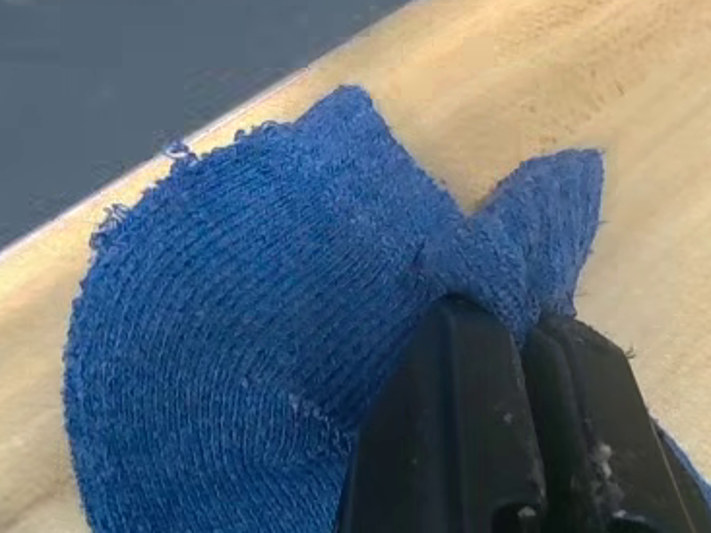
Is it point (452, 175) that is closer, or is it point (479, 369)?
point (479, 369)

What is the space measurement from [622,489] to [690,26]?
121 millimetres

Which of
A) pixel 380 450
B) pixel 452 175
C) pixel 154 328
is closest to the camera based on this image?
pixel 380 450

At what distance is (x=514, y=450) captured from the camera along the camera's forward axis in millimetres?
64

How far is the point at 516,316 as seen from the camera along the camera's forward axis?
0.083 meters

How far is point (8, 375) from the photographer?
0.119 m

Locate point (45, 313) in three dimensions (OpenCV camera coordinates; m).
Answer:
(-0.047, 0.007, 0.122)

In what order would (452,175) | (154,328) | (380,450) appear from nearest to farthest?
(380,450)
(154,328)
(452,175)

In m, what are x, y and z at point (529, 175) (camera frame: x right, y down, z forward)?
(0.026, -0.013, 0.111)

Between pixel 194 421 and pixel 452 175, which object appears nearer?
pixel 194 421

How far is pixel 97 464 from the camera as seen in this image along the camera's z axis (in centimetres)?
9.2

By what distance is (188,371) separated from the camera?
0.098m

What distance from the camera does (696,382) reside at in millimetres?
123

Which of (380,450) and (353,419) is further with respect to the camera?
(353,419)

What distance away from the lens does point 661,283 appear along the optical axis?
0.130 meters

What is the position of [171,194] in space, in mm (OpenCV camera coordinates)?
(-23, -9, 101)

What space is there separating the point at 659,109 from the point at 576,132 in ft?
0.058

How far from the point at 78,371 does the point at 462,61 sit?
0.093 meters

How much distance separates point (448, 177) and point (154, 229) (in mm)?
60

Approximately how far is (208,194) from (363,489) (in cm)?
4.9

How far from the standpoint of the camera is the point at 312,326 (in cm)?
10.0

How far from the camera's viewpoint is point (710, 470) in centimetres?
11.8

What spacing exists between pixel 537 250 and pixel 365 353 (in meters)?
0.026
